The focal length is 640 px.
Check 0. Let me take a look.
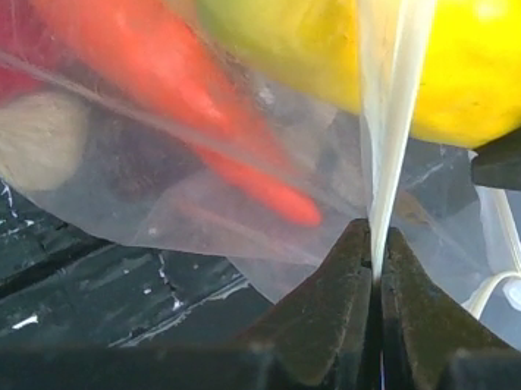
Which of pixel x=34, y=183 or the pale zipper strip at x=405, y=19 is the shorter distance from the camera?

the pale zipper strip at x=405, y=19

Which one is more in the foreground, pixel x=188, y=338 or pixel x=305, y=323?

pixel x=305, y=323

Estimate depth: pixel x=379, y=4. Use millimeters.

108mm

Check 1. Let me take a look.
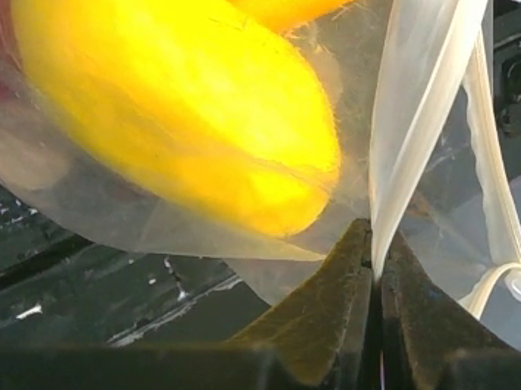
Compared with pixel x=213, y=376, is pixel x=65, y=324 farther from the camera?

yes

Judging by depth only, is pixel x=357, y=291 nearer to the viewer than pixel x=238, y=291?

yes

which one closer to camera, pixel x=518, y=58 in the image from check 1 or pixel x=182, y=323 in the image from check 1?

pixel x=182, y=323 in the image from check 1

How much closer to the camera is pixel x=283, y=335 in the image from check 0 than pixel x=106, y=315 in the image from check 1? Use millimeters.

291mm

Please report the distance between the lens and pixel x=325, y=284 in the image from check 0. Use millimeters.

103mm

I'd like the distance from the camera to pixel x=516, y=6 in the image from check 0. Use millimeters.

107mm

